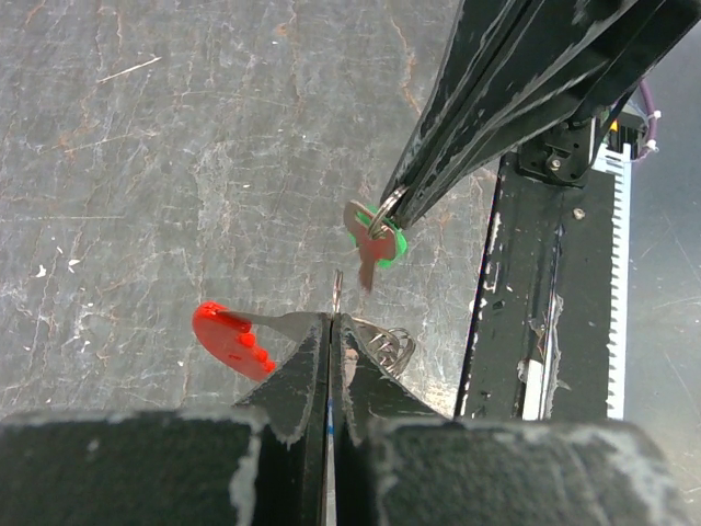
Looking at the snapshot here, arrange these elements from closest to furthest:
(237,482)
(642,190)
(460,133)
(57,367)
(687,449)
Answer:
1. (237,482)
2. (460,133)
3. (57,367)
4. (687,449)
5. (642,190)

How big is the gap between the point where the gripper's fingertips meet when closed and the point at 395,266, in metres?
0.27

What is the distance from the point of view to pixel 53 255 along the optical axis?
382 millimetres

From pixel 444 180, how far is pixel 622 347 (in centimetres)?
34.3

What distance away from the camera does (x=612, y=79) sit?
0.15 meters

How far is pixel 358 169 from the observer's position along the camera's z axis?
1.490 ft

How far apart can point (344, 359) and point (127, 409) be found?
0.30m

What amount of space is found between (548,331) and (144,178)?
1.244 ft

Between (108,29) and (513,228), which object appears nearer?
(513,228)

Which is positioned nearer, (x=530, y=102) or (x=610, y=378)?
(x=530, y=102)

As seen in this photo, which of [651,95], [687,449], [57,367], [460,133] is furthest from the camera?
[651,95]

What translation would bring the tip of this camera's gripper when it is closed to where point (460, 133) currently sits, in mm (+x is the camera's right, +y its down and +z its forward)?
(37, -55, -16)

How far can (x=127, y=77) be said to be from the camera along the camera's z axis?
1.548ft

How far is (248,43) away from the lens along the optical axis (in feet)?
1.68

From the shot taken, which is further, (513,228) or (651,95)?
(651,95)

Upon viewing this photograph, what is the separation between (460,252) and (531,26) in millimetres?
320

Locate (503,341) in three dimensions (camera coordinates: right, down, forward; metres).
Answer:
(0.126, 0.065, 0.395)

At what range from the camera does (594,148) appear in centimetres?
47.0

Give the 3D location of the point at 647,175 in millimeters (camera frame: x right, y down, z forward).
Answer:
(304, -89, 490)

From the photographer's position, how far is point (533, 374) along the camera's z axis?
38.6 cm

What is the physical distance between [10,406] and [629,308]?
50.2cm

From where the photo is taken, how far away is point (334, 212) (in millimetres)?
431

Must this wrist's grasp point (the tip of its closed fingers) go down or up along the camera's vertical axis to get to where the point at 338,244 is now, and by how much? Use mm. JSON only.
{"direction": "up", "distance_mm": 35}

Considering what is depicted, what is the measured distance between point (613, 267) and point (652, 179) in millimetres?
124

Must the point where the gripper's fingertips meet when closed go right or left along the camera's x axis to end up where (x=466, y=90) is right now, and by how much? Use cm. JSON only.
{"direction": "right", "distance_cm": 3.8}

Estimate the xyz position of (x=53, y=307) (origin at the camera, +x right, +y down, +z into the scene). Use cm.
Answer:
(-23.5, 3.5, 36.5)

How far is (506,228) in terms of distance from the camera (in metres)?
0.44
